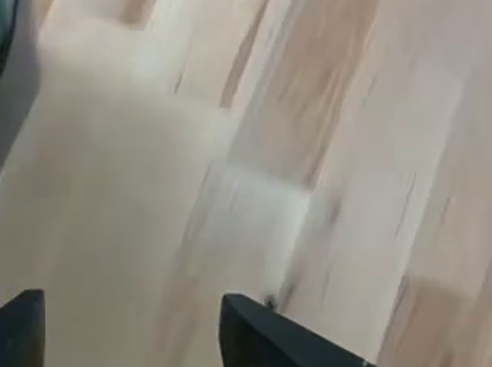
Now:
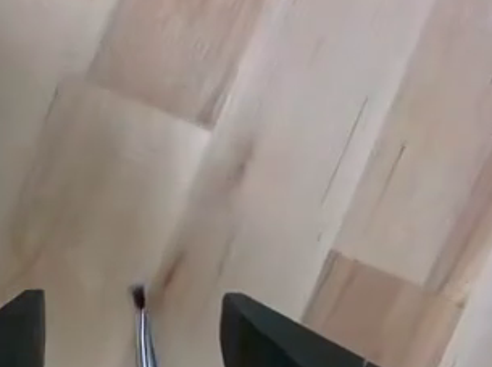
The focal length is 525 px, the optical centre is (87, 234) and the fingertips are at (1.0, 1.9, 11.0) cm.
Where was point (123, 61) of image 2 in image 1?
[250, 149]
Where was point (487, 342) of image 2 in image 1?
out of view
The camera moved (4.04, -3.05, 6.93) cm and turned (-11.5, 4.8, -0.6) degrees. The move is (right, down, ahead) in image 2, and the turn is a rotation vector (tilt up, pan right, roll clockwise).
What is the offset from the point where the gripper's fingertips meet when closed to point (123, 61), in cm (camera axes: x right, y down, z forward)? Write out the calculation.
Same point in image 1: (250, 149)
Lens distortion: small
With the camera's turn undone = (250, 149) rotated by (11.5, -4.8, 0.6) degrees = (212, 41)
Parallax in x = 212 - 123 = 89 px
Pixels from centre = 212 - 87 = 125 px
Depth = (focal length × move right - pixels from centre × move ahead) / parallax = (525 × 4.04 - 125 × 6.93) / 89 = (2121 - 866.25) / 89 = 1254.75 / 89 = 14.1 cm
Right of the camera = (x - centre x) × depth / focal length = (123 - 87) × 14.1 / 525 = 1.0 cm
Down from the camera = (y - centre y) × depth / focal length = (61 - 234) × 14.1 / 525 = -4.6 cm
From the fingertips = (right, down, depth) - fingertips = (1.0, -4.6, 14.1) - (1.0, 1.9, 11.0) = (0.0, -6.5, 3.1) cm
Would the fingertips close on that exact spot? no
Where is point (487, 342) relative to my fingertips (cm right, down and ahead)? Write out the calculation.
Same point in image 1: out of view, so can't triangulate
Depth by eye ≈ 15.1 cm
Right of the camera ≈ 11.7 cm
Down from the camera ≈ 3.2 cm
From the fingertips = (right, down, depth) - fingertips = (11.7, 3.2, 15.1) - (1.0, 1.9, 11.0) = (10.7, 1.3, 4.1) cm
Would the fingertips close on that exact spot? no
